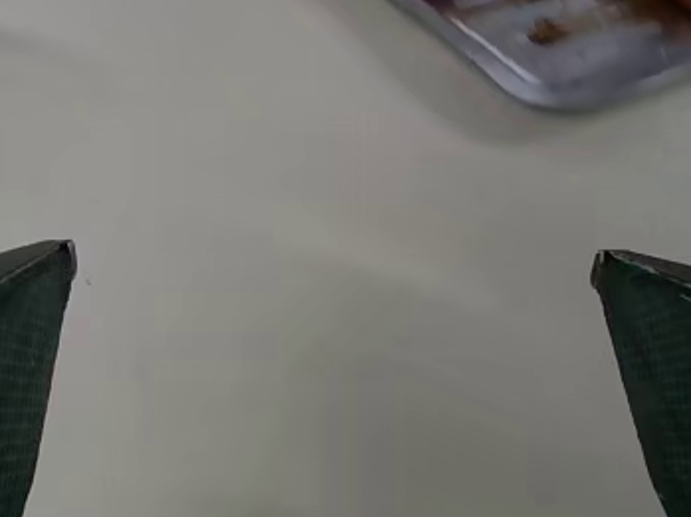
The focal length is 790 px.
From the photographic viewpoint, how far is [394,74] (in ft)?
0.688

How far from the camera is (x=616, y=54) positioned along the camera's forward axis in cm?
21.5

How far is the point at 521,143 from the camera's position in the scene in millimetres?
190

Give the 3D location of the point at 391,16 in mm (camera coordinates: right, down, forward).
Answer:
(13, -72, 231)

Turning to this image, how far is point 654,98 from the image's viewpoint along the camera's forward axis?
205mm

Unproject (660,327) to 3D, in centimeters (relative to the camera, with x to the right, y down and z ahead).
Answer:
(3.5, 0.8, 9.0)

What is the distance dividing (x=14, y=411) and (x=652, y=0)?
0.737ft

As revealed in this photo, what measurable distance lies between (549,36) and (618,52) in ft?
0.062

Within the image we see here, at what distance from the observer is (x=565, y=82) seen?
0.204 meters

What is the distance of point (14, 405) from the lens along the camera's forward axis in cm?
7.9

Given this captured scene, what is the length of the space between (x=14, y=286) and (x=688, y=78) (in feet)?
0.622

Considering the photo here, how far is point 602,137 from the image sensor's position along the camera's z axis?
193 millimetres

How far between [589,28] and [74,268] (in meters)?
0.176

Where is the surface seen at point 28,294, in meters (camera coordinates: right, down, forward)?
(-0.035, 0.004, 0.083)

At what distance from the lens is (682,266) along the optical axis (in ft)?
0.305

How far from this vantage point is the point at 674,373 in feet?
0.289
